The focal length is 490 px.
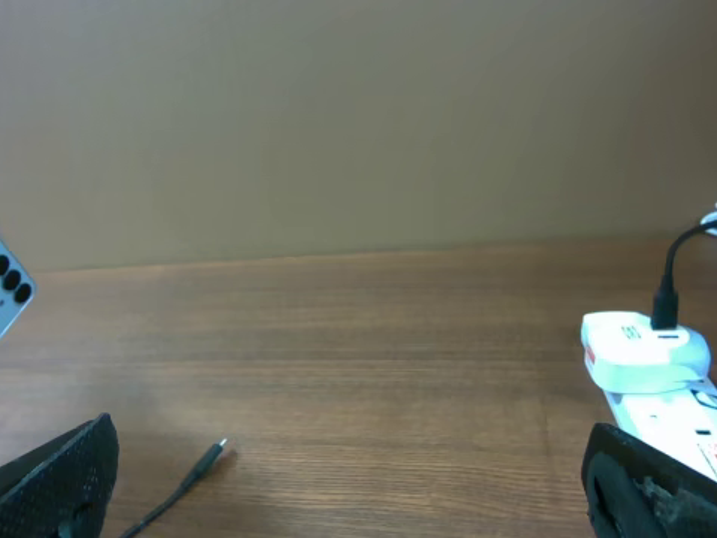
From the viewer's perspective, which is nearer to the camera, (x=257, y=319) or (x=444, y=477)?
(x=444, y=477)

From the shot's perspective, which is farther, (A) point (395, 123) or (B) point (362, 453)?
(A) point (395, 123)

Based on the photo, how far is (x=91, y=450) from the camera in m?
0.085

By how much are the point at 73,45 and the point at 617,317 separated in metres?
0.648

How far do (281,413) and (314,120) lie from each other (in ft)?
1.145

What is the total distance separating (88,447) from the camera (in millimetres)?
84

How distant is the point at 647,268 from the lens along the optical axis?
1.683 feet

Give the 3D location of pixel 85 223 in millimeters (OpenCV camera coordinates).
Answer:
(-384, -64, 673)

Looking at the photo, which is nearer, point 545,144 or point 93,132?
point 545,144

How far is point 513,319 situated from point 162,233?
0.476m

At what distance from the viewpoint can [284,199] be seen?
62.2 centimetres

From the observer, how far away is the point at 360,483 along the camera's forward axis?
0.307 m

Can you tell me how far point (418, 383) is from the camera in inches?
15.36

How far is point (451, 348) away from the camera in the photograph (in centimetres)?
42.5

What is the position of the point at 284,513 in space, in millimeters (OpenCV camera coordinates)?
(-45, 149, 294)

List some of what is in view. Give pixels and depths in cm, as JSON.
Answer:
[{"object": "plain tan wall", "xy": [356, 121], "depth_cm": 56.8}]

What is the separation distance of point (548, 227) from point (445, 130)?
175mm

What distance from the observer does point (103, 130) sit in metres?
0.608
